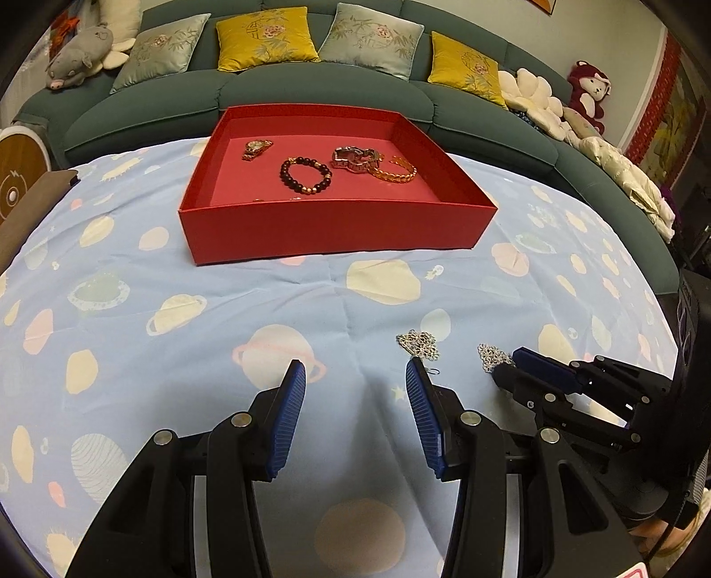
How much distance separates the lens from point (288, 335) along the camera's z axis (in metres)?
0.157

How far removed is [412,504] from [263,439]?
0.095 meters

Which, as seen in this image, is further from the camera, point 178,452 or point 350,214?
point 350,214

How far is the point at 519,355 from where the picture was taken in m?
0.164

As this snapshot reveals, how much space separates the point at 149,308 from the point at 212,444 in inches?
5.20

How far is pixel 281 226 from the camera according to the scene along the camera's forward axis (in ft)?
0.547

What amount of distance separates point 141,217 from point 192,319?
0.458ft

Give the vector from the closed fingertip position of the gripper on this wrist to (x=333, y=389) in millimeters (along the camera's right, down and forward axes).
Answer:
(-13, 14, 14)

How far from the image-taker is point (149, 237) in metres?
0.180

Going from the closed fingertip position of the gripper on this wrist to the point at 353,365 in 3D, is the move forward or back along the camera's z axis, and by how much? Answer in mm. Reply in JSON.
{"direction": "forward", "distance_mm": 24}

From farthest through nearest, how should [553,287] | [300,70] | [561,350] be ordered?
[300,70] → [553,287] → [561,350]

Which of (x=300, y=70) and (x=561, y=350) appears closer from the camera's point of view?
(x=561, y=350)

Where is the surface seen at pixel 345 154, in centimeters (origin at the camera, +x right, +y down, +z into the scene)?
(-1.3, -15.9, 27.5)

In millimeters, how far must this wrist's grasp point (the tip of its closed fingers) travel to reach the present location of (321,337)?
39

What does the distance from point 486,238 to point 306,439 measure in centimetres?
24.7

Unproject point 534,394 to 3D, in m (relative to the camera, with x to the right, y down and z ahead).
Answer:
(0.102, 0.055, 0.128)

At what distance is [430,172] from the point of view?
283 mm

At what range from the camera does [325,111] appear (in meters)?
0.302

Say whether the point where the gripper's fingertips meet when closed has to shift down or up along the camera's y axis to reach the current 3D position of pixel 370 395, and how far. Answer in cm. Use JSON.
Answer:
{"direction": "down", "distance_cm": 1.9}

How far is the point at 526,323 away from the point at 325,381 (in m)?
0.171

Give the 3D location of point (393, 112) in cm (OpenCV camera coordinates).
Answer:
(5.1, -26.1, 32.1)

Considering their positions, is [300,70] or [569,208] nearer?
[569,208]

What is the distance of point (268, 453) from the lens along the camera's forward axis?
68mm

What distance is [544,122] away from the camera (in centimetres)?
92.4

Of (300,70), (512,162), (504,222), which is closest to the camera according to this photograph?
(504,222)

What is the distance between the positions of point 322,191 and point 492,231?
7.23 inches

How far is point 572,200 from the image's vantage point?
0.448m
